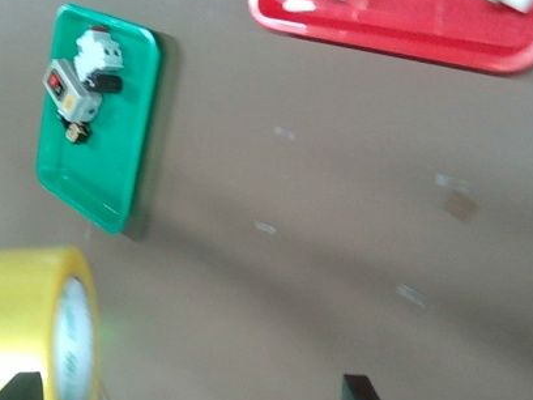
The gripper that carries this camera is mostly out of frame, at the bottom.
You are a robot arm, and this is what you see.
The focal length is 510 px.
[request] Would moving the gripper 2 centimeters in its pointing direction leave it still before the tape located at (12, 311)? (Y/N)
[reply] Y
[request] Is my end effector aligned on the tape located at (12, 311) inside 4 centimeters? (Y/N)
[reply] N
